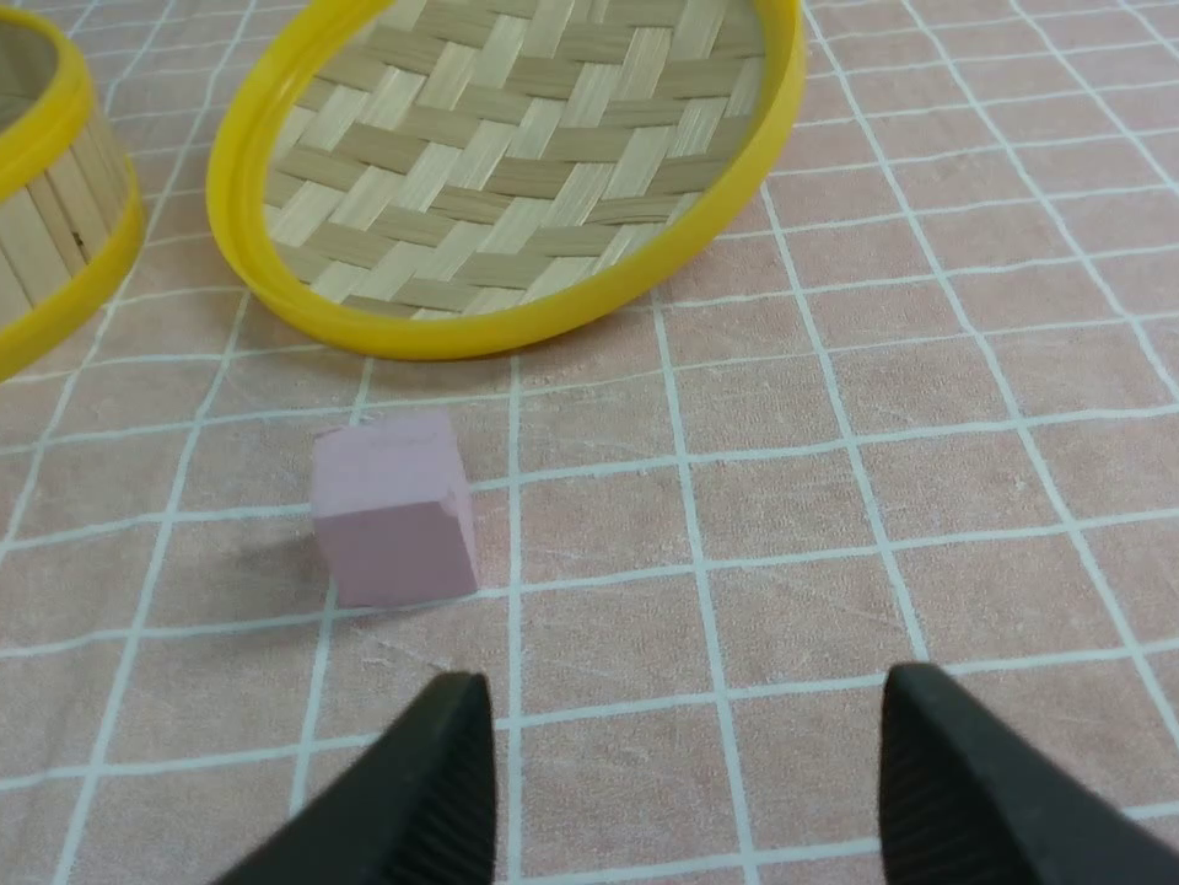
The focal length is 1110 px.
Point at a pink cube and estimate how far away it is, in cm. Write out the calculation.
Pixel: (393, 499)
Endpoints: (377, 421), (407, 603)
Apparent span = sqrt((407 - 377)^2 + (603 - 421)^2) = 184 px
True span: about 4.8 cm
Depth = focal length * true span / apparent span = 1110 * 4.8 / 184 = 29.0 cm
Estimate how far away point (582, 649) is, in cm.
27.4
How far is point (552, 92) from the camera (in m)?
0.44
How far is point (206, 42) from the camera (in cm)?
58.4
